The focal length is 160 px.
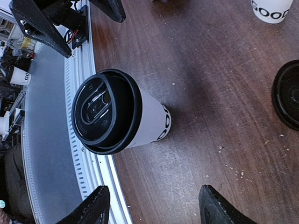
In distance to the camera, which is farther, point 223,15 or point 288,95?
point 223,15

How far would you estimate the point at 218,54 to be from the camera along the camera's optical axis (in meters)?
0.221

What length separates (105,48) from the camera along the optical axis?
13.68 inches

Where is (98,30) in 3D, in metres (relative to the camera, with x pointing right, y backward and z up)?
(-0.145, -0.379, 0.221)

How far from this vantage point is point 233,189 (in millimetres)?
180

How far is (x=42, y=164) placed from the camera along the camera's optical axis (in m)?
0.418

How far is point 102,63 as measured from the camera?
1.123 feet

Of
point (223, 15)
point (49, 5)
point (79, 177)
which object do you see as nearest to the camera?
point (49, 5)

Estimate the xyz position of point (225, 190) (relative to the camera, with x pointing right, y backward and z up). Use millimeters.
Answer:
(102, -185, -110)

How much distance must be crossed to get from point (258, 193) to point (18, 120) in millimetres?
897

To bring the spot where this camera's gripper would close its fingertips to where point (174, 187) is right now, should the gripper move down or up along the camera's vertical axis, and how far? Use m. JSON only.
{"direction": "down", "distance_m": 0.063}

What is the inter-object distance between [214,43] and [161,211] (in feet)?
0.934

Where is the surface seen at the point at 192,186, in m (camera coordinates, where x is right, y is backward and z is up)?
(0.059, -0.208, -0.110)

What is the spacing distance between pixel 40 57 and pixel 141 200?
72.0 centimetres

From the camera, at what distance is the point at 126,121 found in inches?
5.26

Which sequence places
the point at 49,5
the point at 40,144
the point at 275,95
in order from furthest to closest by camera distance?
the point at 40,144 → the point at 275,95 → the point at 49,5

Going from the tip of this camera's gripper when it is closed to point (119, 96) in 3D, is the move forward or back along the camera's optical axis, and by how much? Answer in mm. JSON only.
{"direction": "forward", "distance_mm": 38}

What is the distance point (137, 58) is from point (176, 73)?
8.9 cm

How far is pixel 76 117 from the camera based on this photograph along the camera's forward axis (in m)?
0.155

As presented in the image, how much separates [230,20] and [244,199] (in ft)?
0.918

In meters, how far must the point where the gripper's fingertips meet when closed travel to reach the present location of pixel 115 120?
0.065

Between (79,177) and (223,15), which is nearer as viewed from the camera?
(223,15)

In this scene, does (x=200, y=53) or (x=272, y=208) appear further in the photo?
(x=200, y=53)

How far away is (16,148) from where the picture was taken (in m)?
0.615

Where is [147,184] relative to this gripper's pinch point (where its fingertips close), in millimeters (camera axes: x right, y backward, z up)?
(-9, -150, -67)

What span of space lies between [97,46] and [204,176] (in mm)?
370

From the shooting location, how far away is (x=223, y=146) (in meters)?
0.198
